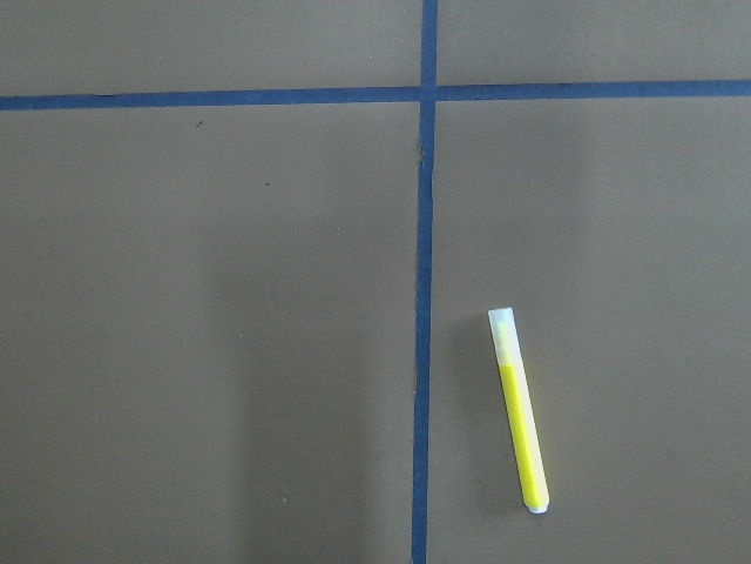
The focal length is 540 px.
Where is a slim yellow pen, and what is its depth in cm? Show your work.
Location: (535, 496)
Edges: (500, 309), (539, 513)
Span in pixels = sqrt((539 - 500)^2 + (513 - 309)^2) = 208 px
Physical span ≈ 13.0 cm
Distance from the camera = focal length * physical span / span in pixels = 540 * 13.0 / 208 = 33.8 cm
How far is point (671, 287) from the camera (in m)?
0.35
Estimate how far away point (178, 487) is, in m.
0.38
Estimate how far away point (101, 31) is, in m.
0.39
